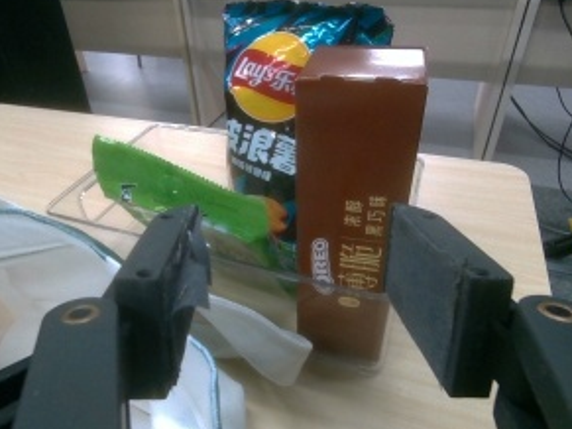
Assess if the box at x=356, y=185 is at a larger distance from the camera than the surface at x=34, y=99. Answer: No.
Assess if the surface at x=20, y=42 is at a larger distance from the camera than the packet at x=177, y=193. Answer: Yes.
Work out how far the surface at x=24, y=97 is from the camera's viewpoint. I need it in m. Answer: Approximately 1.481 m.
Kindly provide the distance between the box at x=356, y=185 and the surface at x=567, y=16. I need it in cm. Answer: roughly 141.9 cm
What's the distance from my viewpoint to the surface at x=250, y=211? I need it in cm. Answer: Roughly 20.7 cm from the viewpoint.
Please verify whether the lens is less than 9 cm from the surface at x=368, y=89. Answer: No.
